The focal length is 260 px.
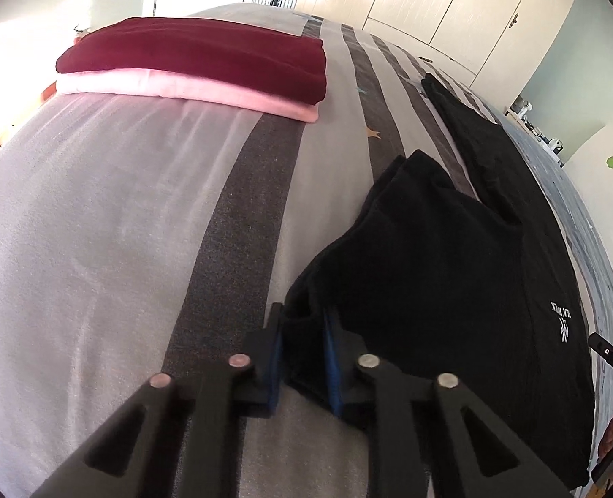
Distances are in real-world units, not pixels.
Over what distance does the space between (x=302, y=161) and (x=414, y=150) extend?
127mm

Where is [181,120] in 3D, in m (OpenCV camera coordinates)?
(-0.089, -0.090, 0.152)

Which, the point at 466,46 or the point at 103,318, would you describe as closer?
the point at 103,318

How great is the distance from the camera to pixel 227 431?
0.044 m

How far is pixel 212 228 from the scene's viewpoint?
0.389 feet

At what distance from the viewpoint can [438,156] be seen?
0.770 feet

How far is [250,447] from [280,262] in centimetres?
8.3

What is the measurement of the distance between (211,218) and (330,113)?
0.497 ft

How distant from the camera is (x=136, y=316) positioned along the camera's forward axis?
0.088 metres

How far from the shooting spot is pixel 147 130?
0.139m

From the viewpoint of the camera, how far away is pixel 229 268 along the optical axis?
11.1 centimetres

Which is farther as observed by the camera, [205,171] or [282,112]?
[282,112]

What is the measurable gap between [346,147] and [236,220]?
108 mm

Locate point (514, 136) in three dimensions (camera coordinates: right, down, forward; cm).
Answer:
(63.6, -33.4, 53.8)

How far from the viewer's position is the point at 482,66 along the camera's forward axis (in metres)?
0.993

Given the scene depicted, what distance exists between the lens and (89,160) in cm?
11.5

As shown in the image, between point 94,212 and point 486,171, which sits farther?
point 486,171

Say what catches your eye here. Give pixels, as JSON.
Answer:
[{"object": "folded maroon garment", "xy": [201, 57]}]
